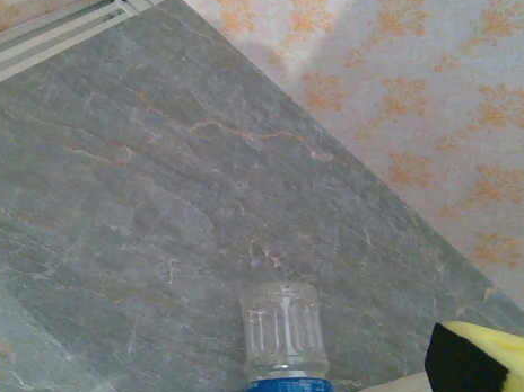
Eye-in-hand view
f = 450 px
Seen from the wrist camera, the blue-labelled bottle at [290, 362] is offset from the fingertips by 59 mm to the right.
In the tool frame, the up-or-down offset from the tool line to the blue-labelled bottle at [290, 362] is 182 mm down.
In this image, the depth of the blue-labelled bottle at [290, 362] is roughly 316 mm.
